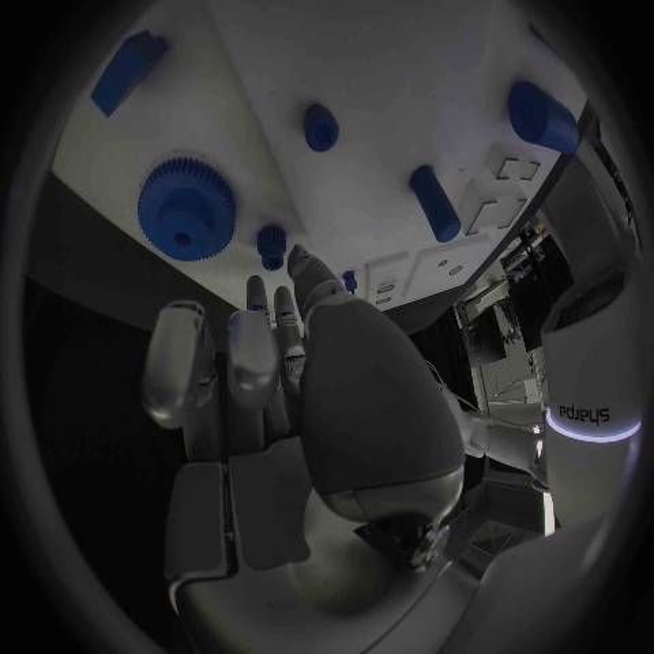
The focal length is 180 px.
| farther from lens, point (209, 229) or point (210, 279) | point (210, 279) |
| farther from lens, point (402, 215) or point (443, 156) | point (402, 215) |
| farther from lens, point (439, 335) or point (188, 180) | point (439, 335) |
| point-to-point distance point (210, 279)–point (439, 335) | 1554 millimetres |
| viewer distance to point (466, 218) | 127 millimetres |
